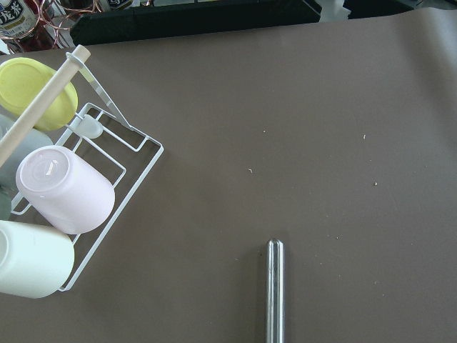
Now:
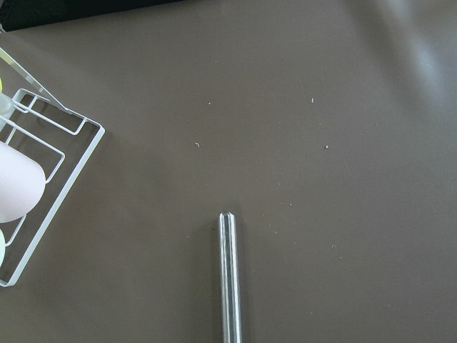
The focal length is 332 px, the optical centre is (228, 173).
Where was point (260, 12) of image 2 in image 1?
[318, 47]
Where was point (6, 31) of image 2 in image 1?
[76, 45]
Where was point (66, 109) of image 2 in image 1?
[129, 126]
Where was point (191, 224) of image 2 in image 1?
[240, 247]
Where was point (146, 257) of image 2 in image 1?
[195, 275]
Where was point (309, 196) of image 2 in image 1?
[356, 231]
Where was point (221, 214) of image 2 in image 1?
[271, 241]
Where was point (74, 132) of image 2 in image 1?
[136, 149]
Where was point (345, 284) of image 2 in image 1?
[386, 321]
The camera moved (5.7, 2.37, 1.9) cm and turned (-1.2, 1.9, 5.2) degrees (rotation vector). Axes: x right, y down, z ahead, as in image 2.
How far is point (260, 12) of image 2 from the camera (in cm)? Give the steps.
Match in image 1: (318, 47)
Lens distortion: small
Without the rotation = (318, 47) rotated by (1.2, -1.9, -5.2) degrees = (295, 33)
Shift in x = 295 − 260 = 35 px
Pixels from centre = 295 − 228 = 67 px
Depth = (focal length × move right − pixels from centre × move ahead) / shift = (332 × 5.7 − 67 × 1.9) / 35 = (1892.4 − 127.3) / 35 = 1765.1 / 35 = 50.4 cm
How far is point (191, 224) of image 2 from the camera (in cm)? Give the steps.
Match in image 1: (240, 247)
Lens distortion: small
Without the rotation = (240, 247) rotated by (1.2, -1.9, -5.2) degrees = (235, 239)
Shift in x = 235 − 191 = 44 px
Pixels from centre = 235 − 228 = 7 px
Depth = (focal length × move right − pixels from centre × move ahead) / shift = (332 × 5.7 − 7 × 1.9) / 44 = (1892.4 − 13.3) / 44 = 1879.1 / 44 = 42.7 cm
